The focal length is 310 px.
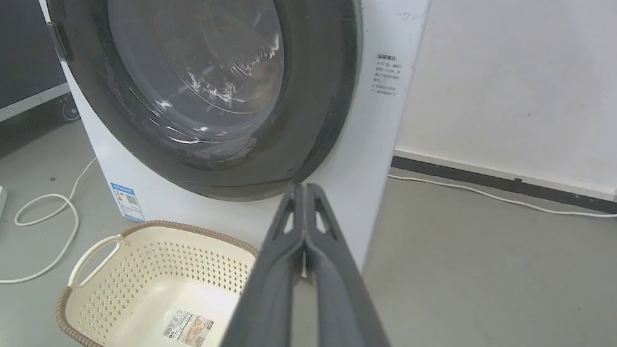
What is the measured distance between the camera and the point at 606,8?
2.196 ft

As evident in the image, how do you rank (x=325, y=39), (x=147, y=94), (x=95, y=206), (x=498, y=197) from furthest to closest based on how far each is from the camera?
(x=498, y=197) → (x=95, y=206) → (x=147, y=94) → (x=325, y=39)

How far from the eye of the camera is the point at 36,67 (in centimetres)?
101.4

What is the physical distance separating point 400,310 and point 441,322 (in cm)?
8.3

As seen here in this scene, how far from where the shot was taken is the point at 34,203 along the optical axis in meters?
0.829

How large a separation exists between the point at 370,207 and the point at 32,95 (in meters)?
1.260

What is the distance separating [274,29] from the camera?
412 mm

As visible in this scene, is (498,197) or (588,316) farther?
(498,197)

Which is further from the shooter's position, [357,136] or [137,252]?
[137,252]

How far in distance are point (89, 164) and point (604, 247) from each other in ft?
5.146

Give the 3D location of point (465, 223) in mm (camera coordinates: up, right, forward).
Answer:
(-139, 437, 857)

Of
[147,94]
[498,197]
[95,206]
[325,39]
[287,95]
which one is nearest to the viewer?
[325,39]

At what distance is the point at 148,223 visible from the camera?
0.581 meters

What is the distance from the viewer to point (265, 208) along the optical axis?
22.22 inches

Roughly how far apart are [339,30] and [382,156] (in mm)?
183

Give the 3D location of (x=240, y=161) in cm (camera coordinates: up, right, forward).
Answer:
(1.9, -10.6, 46.7)

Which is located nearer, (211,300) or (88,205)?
(211,300)

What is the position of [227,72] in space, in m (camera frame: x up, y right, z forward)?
(0.161, -0.130, 0.482)

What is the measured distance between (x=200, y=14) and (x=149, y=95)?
0.579 ft

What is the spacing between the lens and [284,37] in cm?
35.5

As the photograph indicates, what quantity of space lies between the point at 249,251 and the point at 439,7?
0.742 meters

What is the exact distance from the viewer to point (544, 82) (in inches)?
30.84

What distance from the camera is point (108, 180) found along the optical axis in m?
0.689
